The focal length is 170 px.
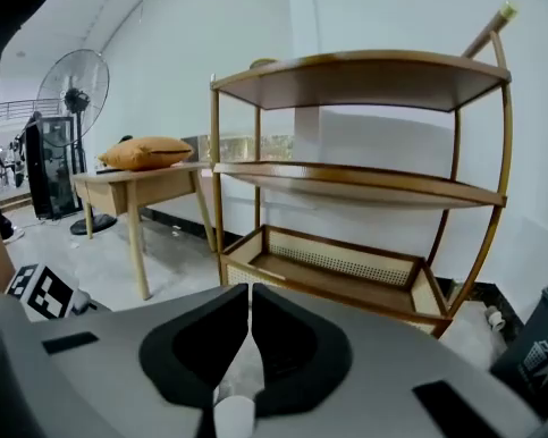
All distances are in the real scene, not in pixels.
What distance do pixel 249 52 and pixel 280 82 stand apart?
700 mm

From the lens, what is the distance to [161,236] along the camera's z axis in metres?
0.969

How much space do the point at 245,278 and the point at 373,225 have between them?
48.4cm

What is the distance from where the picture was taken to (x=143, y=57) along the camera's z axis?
3.154ft

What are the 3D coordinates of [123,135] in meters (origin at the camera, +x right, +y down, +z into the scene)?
(-1.761, -0.960, 1.425)

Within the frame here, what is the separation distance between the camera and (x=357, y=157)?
0.547 meters

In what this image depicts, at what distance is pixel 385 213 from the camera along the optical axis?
1.879ft

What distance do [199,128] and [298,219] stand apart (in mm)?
877

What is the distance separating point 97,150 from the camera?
1.779 metres

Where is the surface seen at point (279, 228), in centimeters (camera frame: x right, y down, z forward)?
(2.4, 4.1, 73.3)

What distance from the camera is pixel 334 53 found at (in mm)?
222

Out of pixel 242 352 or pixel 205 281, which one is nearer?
pixel 242 352

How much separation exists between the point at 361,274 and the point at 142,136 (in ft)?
6.535

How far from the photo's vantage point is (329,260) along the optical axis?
67.8cm

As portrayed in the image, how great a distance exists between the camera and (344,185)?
0.299 metres

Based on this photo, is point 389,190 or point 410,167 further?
point 410,167

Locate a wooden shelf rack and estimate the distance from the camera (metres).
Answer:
[367, 178], 0.275 metres

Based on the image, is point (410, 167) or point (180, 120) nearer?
point (410, 167)
